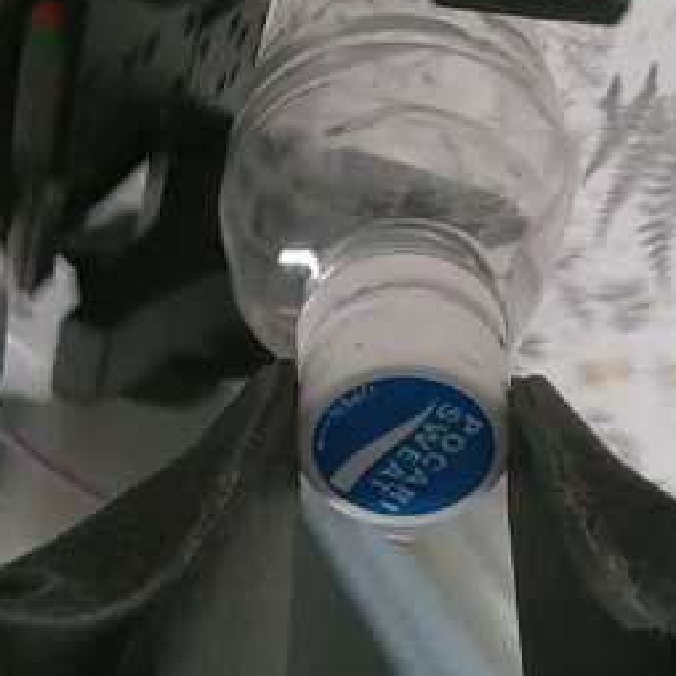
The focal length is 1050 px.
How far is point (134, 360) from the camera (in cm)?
20.3
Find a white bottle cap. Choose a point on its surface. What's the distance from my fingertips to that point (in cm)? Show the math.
Where the fingertips would meet: at (408, 389), depth ≈ 14.9 cm
White bottle cap: at (400, 331), depth ≈ 13.8 cm
Forward = object depth - fingertip depth = 13.8 - 14.9 = -1.1 cm
Right of the fingertips ≈ -0.1 cm
Down from the fingertips ≈ -0.9 cm
Straight-line distance = sqrt(forward^2 + right^2 + down^2) = sqrt((-1.1)^2 + (-0.1)^2 + (-0.9)^2) = 1.4 cm
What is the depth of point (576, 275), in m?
0.44
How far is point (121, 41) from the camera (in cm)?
17.5
